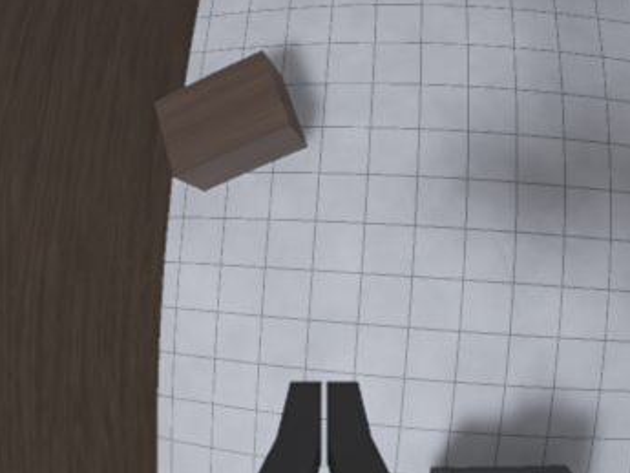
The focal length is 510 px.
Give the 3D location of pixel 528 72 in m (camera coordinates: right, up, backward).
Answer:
(0.118, 0.094, -0.259)

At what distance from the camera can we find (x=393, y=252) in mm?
265

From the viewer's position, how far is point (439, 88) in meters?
0.270

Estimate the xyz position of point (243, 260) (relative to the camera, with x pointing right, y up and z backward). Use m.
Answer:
(-0.040, -0.013, -0.283)

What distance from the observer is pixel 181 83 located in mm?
907

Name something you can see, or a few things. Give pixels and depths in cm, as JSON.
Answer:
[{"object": "block", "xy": [229, 123], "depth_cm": 25.4}]

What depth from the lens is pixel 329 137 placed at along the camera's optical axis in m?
0.280

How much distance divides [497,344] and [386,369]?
0.060 meters

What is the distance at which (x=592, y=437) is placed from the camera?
0.228m

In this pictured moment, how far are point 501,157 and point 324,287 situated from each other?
118 mm

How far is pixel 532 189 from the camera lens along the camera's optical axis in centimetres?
25.2

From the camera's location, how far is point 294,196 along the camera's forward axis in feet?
0.920

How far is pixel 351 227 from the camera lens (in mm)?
271
